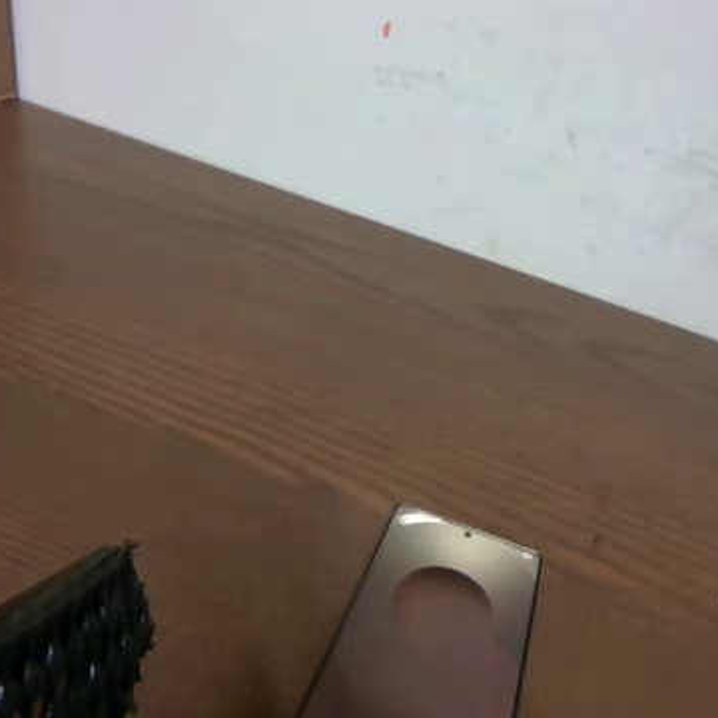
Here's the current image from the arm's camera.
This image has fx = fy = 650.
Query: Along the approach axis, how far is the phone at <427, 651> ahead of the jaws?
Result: 4.4 inches
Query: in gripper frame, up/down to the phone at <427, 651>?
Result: down by 5.9 inches
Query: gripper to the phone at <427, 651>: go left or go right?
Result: left
